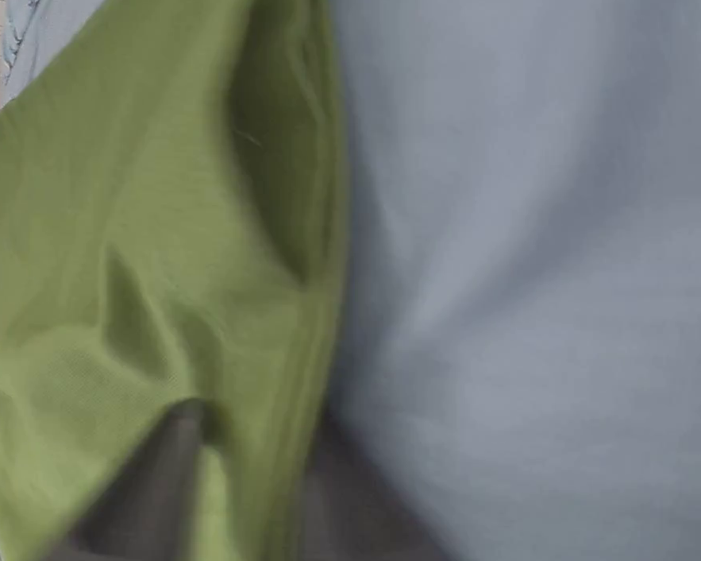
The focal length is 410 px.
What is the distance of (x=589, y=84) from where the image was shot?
48mm

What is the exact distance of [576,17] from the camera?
4.8 centimetres

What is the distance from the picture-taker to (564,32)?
50 millimetres

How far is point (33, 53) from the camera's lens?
1.406 ft

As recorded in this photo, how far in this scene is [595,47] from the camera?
0.156 feet

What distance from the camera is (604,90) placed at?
0.155 feet

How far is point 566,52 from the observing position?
0.164 ft
